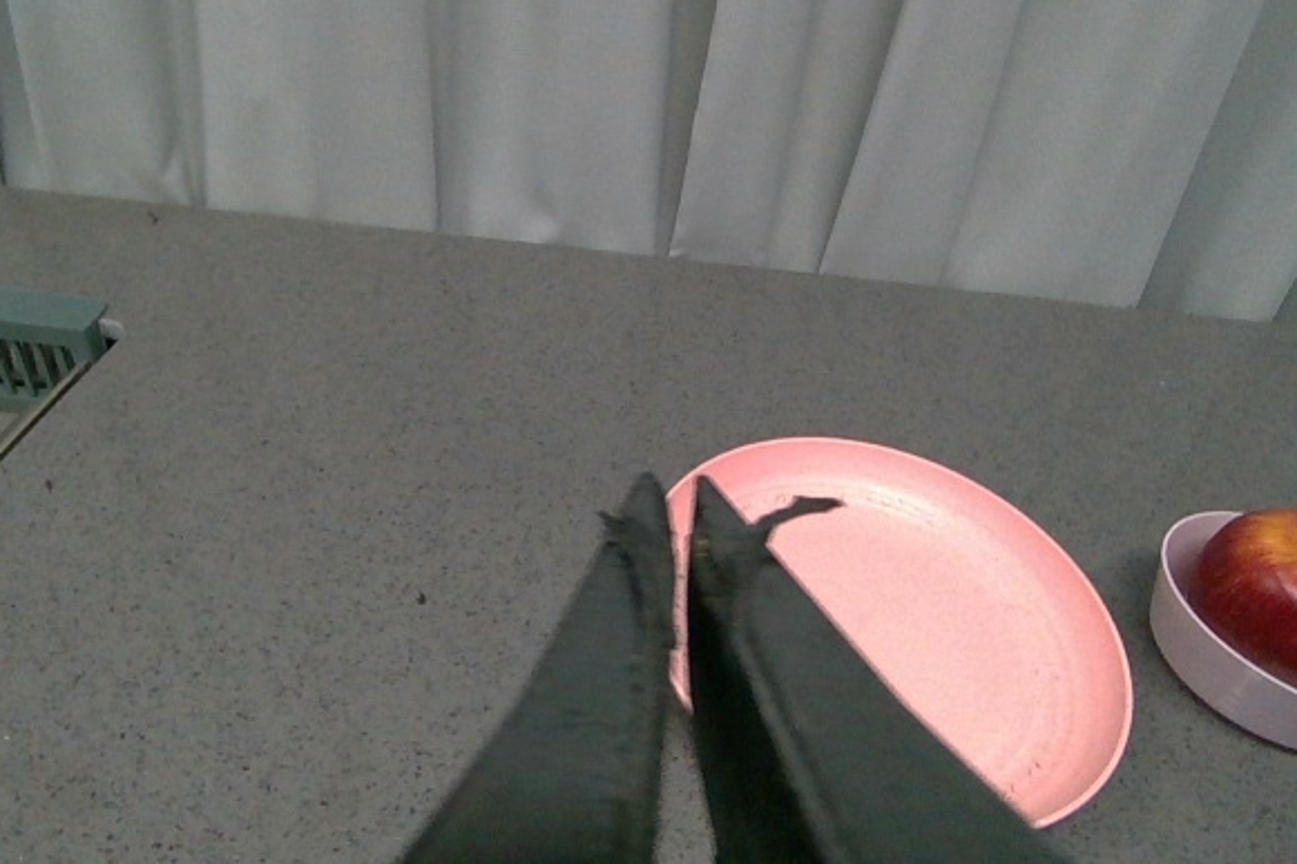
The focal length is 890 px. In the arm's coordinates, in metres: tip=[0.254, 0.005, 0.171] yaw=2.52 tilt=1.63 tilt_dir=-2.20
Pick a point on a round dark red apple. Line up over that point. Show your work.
Round dark red apple: pixel (1244, 579)
Where the gripper would land: (671, 503)
Gap right in the image ≈ 0.305 m
Gap up in the image ≈ 0.231 m (measured in the arm's xy plane; from this camera angle, the point appears below the landing spot)
Image right, in the arm's axes = (cos(yaw), sin(yaw)) = (cos(2.52), sin(2.52)) = (-0.813, 0.582)
Image up, in the arm's axes = (-sin(yaw), cos(yaw)) = (-0.582, -0.813)
Move = gap right · image right + gap up · image up = 0.305 · (-0.813, 0.582) + 0.231 · (-0.582, -0.813) = (-0.382, -0.010) m
New position = tip + move = (0.254, 0.005) + (-0.382, -0.010) = (-0.128, -0.005) m
Distance to move = √((-0.382)² + (-0.010)²) = 0.382 m
Lined up before the move (within 0.02 m)? 0.382 ≥ 0.02, so no
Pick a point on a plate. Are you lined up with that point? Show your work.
Plate: pixel (963, 601)
Where the gripper would land: (671, 503)
Gap right in the image ≈ 0.195 m
Gap up in the image ≈ 0.262 m (measured in the arm's xy plane; from this camera angle, the point appears below the landing spot)
Image right, in the arm's axes = (cos(yaw), sin(yaw)) = (cos(2.52), sin(2.52)) = (-0.813, 0.582)
Image up, in the arm's axes = (-sin(yaw), cos(yaw)) = (-0.582, -0.813)
Move = gap right · image right + gap up · image up = 0.195 · (-0.813, 0.582) + 0.262 · (-0.582, -0.813) = (-0.311, -0.100) m
New position = tip + move = (0.254, 0.005) + (-0.311, -0.100) = (-0.057, -0.095) m
Distance to move = √((-0.311)² + (-0.100)²) = 0.327 m
Lined up (within 0.02 m)? 0.327 ≥ 0.02, so no
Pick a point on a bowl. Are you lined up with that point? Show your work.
Bowl: pixel (1235, 686)
Where the gripper would land: (671, 503)
Gap right in the image ≈ 0.295 m
Gap up in the image ≈ 0.201 m (measured in the arm's xy plane; from this camera angle, the point appears below the landing spot)
Image right, in the arm's axes = (cos(yaw), sin(yaw)) = (cos(2.52), sin(2.52)) = (-0.813, 0.582)
Image up, in the arm's axes = (-sin(yaw), cos(yaw)) = (-0.582, -0.813)
Move = gap right · image right + gap up · image up = 0.295 · (-0.813, 0.582) + 0.201 · (-0.582, -0.813) = (-0.357, 0.008) m
New position = tip + move = (0.254, 0.005) + (-0.357, 0.008) = (-0.103, 0.013) m
Distance to move = √((-0.357)² + 0.008²) = 0.357 m
Lined up (within 0.02 m)? 0.357 ≥ 0.02, so no
